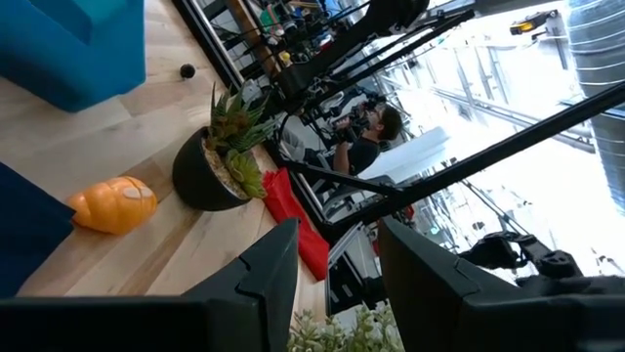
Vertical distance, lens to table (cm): 21.0
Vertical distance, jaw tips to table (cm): 19.0
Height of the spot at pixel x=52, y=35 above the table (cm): 6.1
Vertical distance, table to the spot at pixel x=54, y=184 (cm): 0.0
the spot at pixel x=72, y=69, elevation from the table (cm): 4.5
